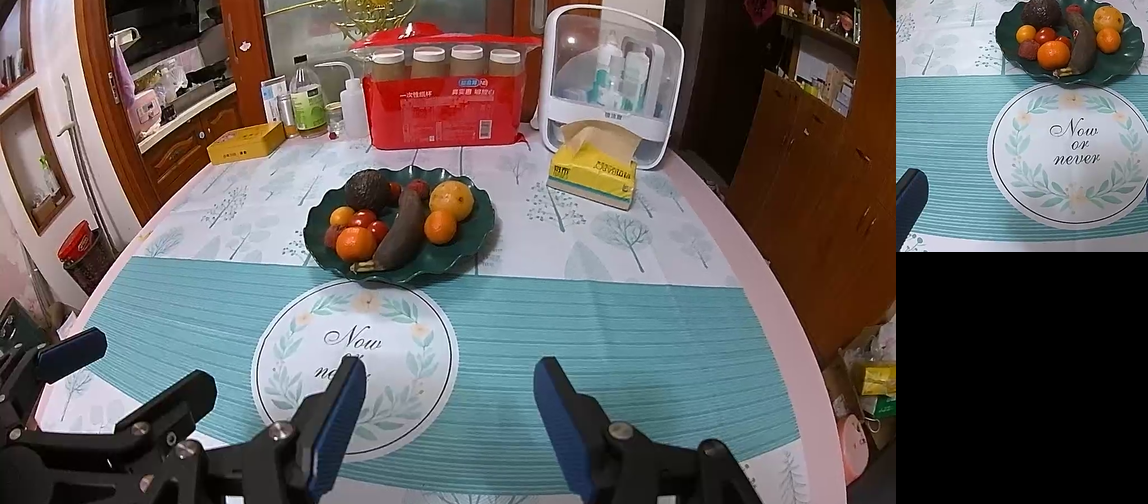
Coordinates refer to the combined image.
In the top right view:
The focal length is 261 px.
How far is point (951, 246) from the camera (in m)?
0.219
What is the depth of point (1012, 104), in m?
0.338
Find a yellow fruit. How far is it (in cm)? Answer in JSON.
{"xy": [1108, 18], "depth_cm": 39.4}
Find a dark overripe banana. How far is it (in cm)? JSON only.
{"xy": [1081, 46], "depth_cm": 36.5}
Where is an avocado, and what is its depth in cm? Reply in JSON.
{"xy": [1041, 12], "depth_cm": 39.1}
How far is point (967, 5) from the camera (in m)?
0.514
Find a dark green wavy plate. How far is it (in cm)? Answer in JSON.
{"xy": [1129, 60], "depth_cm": 37.0}
